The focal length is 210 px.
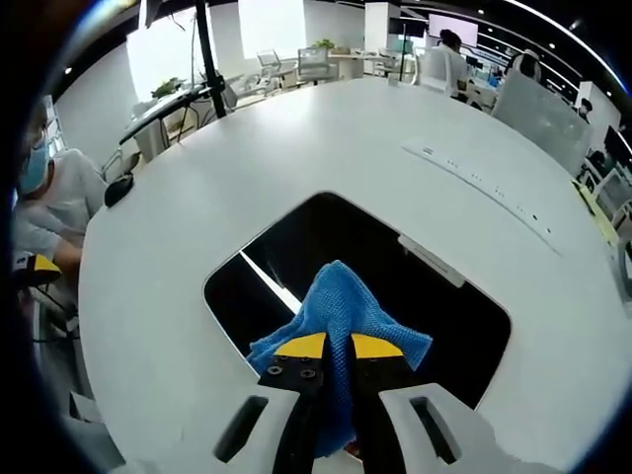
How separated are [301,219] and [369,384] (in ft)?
0.523

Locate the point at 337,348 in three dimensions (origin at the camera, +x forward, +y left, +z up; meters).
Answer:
(0.105, -0.006, -0.059)

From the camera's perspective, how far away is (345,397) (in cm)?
8.7

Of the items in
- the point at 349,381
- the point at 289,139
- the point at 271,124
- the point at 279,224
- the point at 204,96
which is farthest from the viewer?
the point at 204,96

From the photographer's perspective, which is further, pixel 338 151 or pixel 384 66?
pixel 384 66

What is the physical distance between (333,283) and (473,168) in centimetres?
31.0

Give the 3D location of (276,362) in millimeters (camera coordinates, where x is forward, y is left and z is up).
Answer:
(79, 22, -53)

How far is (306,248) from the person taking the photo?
0.180 m

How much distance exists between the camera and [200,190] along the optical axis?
0.824ft

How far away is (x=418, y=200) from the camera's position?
0.219 meters

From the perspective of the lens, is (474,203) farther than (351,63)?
No

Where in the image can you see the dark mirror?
(306,247)

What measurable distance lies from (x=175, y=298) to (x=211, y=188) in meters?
0.161

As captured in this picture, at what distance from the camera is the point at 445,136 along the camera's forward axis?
0.333 m

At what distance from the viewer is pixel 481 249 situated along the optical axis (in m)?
0.177

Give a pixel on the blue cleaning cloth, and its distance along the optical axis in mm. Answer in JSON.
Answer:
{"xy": [341, 311], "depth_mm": 120}

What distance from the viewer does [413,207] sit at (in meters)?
0.212

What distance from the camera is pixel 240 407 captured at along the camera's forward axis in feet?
0.159

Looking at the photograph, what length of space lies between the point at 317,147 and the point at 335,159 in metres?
0.045
